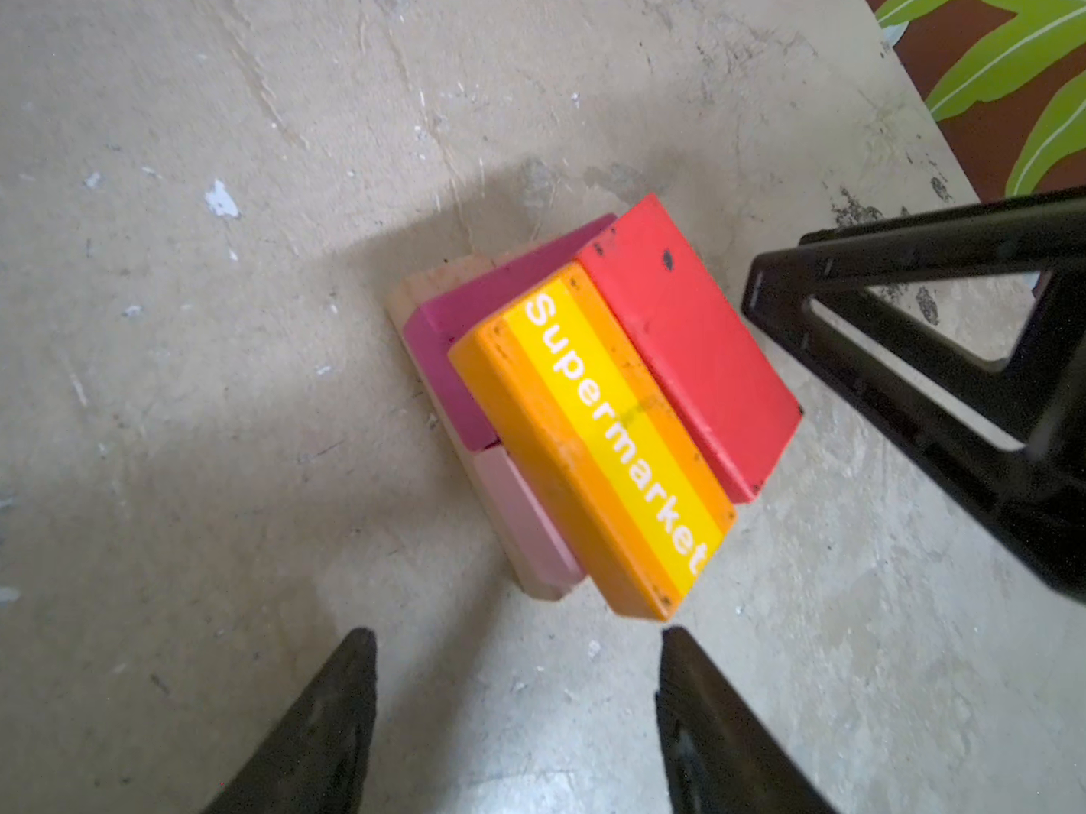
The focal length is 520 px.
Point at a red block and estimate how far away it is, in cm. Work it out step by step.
Location: (738, 410)
Edge pixels: (617, 220), (774, 467)
Size in pixels = sqrt((774 - 617)**2 + (467 - 220)**2) = 293 px
Physical size ~ 6.0 cm
Distance = focal length * physical size / size in pixels = 520 * 6.0 / 293 = 10.6 cm
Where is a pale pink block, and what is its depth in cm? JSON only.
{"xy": [530, 524], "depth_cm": 10.3}
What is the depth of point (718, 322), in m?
0.115
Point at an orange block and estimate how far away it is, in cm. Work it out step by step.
Location: (549, 365)
Edge pixels: (510, 306), (690, 587)
Size in pixels = sqrt((690 - 510)**2 + (587 - 306)**2) = 334 px
Physical size ~ 5.7 cm
Distance = focal length * physical size / size in pixels = 520 * 5.7 / 334 = 8.9 cm
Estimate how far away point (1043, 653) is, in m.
0.224
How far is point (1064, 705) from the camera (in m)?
0.221
